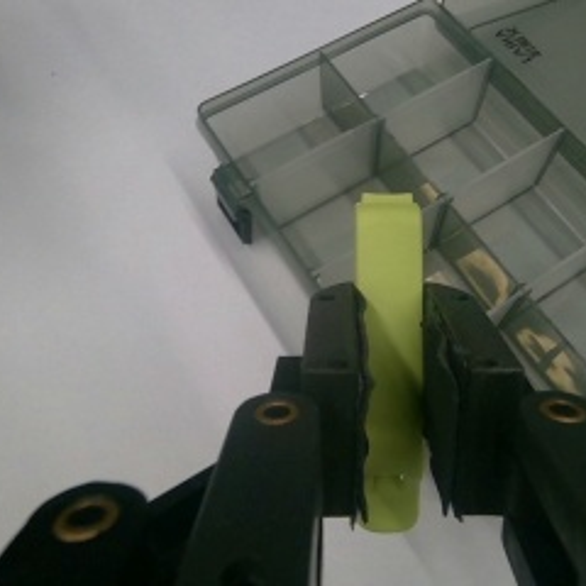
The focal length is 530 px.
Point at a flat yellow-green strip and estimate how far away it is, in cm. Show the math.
Location: (389, 355)
Edge pixels: (389, 194), (389, 531)
Apparent size = 531 - 194 = 337 px
True size: about 5.8 cm
Depth = focal length * true size / apparent size = 530 * 5.8 / 337 = 9.1 cm
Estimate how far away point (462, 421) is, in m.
0.07
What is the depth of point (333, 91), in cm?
25.3
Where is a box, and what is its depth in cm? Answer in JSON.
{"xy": [509, 184], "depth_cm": 24.2}
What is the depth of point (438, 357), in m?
0.08
